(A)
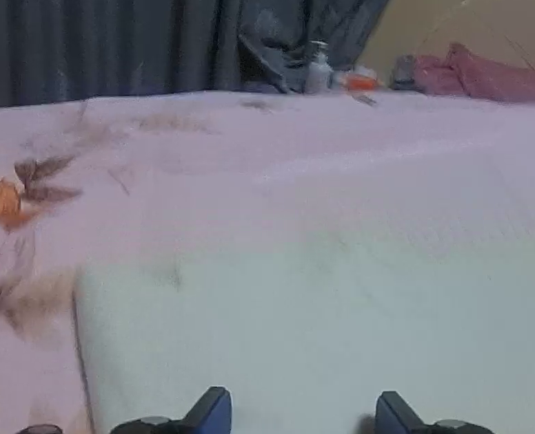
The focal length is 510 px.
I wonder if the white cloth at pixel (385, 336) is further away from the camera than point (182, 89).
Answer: No.
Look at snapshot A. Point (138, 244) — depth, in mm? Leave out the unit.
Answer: 232
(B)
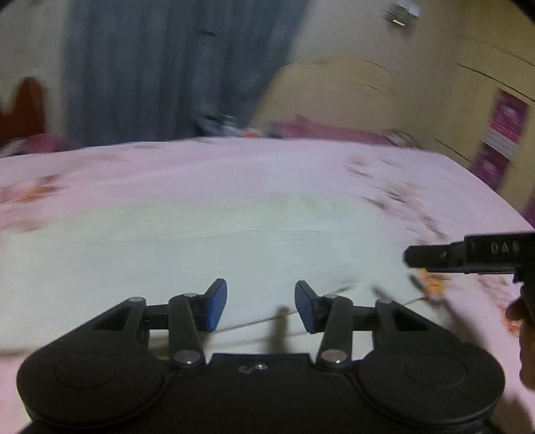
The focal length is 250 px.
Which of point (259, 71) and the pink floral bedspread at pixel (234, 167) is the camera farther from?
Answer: point (259, 71)
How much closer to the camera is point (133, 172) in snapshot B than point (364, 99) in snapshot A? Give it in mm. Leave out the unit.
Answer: 109
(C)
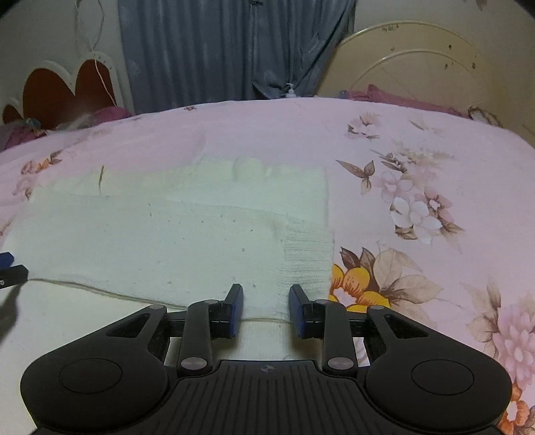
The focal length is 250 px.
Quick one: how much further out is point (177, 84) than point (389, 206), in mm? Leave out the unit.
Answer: 1007
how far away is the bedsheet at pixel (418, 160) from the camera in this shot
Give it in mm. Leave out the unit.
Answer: 286
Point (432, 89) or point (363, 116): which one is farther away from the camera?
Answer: point (432, 89)
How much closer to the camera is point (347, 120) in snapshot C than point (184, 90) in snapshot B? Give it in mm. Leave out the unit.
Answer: 855
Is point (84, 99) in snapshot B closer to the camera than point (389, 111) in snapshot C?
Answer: No.
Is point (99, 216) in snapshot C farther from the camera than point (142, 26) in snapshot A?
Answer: No.
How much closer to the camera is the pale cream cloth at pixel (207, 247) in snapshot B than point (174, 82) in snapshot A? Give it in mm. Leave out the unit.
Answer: 1191
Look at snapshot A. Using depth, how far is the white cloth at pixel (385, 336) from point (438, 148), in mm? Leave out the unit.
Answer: 204
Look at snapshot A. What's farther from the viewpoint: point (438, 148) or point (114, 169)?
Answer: point (438, 148)
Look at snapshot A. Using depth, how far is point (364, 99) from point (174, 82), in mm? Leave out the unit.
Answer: 1096
